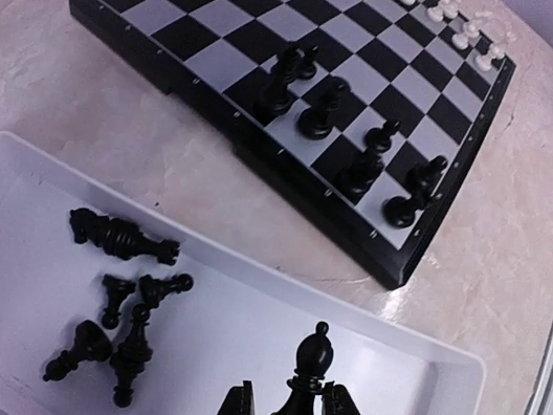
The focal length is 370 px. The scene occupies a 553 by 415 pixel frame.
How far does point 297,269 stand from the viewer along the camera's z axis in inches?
7.37

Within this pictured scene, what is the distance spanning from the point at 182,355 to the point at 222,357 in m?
0.019

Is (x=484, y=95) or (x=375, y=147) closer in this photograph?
(x=375, y=147)

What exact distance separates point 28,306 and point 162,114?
12.6 cm

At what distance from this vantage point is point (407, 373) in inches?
7.00

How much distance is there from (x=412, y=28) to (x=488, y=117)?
0.310ft

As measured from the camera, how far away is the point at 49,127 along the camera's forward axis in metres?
0.182

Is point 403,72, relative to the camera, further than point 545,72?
No

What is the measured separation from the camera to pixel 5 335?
0.449 ft

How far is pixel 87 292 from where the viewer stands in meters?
0.156

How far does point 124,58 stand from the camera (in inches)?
8.15

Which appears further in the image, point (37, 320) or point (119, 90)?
point (119, 90)

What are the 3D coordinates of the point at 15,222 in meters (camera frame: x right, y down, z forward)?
(-0.134, 0.007, 0.157)

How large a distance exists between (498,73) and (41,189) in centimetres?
36.0

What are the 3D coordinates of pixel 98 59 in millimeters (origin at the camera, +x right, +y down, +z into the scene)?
(-114, -95, 206)

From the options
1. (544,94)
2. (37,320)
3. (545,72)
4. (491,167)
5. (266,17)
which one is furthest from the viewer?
(545,72)

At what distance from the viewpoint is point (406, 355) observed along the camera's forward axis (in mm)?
181

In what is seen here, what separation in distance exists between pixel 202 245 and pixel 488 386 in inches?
7.57

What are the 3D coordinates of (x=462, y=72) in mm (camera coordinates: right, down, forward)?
(150, -110, 261)

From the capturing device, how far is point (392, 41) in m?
0.251

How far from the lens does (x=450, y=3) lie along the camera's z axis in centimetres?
28.8

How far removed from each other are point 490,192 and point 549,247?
0.249 ft

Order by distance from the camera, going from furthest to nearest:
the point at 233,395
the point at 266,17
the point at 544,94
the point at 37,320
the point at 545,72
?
the point at 545,72 > the point at 544,94 > the point at 266,17 > the point at 37,320 > the point at 233,395
